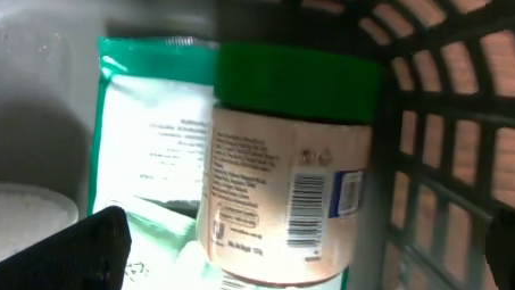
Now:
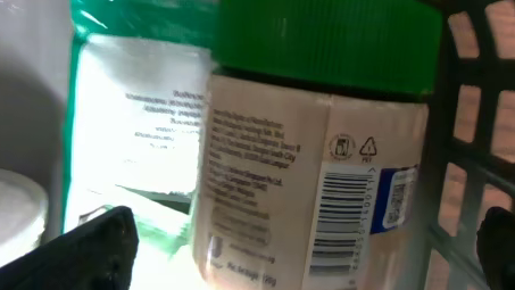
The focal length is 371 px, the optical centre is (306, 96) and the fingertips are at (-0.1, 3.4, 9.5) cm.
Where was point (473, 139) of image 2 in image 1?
[413, 151]
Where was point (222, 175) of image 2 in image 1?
[224, 178]
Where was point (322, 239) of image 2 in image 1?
[294, 220]
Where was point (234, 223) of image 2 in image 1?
[233, 212]
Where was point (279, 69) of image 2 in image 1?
[263, 105]
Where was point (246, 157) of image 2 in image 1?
[241, 165]
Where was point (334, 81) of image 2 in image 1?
[302, 112]
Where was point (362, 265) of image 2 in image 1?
[323, 240]
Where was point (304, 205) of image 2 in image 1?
[281, 197]
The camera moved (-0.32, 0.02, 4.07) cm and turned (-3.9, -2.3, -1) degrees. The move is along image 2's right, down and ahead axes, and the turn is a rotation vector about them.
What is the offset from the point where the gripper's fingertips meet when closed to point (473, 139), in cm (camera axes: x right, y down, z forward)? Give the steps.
In image 1: (413, 151)
Lens distortion: small
With the camera's turn undone = (413, 151) rotated by (3.9, 2.3, 1) degrees = (428, 128)
Shift in x = 428 − 473 = -45 px
Pixels from centre = 428 − 306 = 122 px
Depth = (focal length × move right − pixels from centre × move ahead) / shift = (371 × (-0.32) − 122 × 4.07) / (-45) = (-118.72 − 496.54) / (-45) = -615.26 / (-45) = 13.7 cm
Right of the camera = (x − centre x) × depth / focal length = (473 − 306) × 13.7 / 371 = 6.2 cm
Down from the camera = (y − centre y) × depth / focal length = (139 − 96) × 13.7 / 371 = 1.6 cm
Offset = (right, down, depth) − fingertips = (6.2, 1.6, 13.7) − (-0.1, 3.4, 9.5) = (6.3, -1.8, 4.2) cm
Between the fingers? no
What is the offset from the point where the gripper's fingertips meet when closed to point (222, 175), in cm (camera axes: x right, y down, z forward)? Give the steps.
In image 1: (224, 178)
Lens distortion: small
With the camera's turn undone = (224, 178) rotated by (3.9, 2.3, 1) degrees = (239, 150)
Shift in y = 150 − 175 = -25 px
Pixels from centre = 150 − 96 = 54 px
Depth = (focal length × move down − pixels from centre × move ahead) / shift = (371 × 0.02 − 54 × 4.07) / (-25) = (7.42 − 219.78) / (-25) = -212.36 / (-25) = 8.5 cm
Right of the camera = (x − centre x) × depth / focal length = (222 − 306) × 8.5 / 371 = -1.9 cm
Down from the camera = (y − centre y) × depth / focal length = (175 − 96) × 8.5 / 371 = 1.8 cm
Offset = (right, down, depth) − fingertips = (-1.9, 1.8, 8.5) − (-0.1, 3.4, 9.5) = (-1.8, -1.6, -1.0) cm
Between the fingers? no
